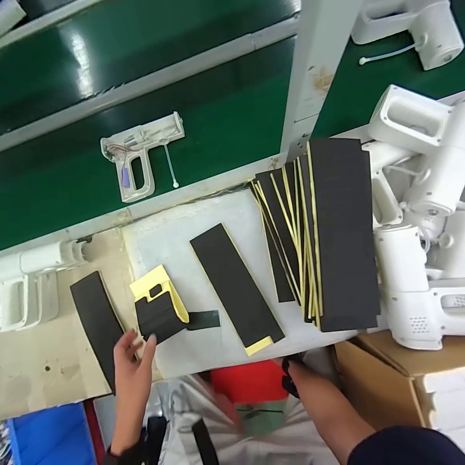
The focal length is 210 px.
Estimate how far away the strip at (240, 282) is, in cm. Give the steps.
Edge pixels: (207, 230), (267, 346)
Actual span: about 31.3 cm
Span in the image = sqrt((267 - 207)^2 + (346 - 230)^2) = 131 px
Distance = focal length * actual span / span in the image = 210 * 31.3 / 131 = 50.2 cm
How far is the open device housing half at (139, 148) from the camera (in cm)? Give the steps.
Edge pixels: (101, 152), (182, 121)
Actual span: about 23.1 cm
Span in the image = sqrt((182 - 101)^2 + (152 - 121)^2) = 87 px
Distance = focal length * actual span / span in the image = 210 * 23.1 / 87 = 55.8 cm
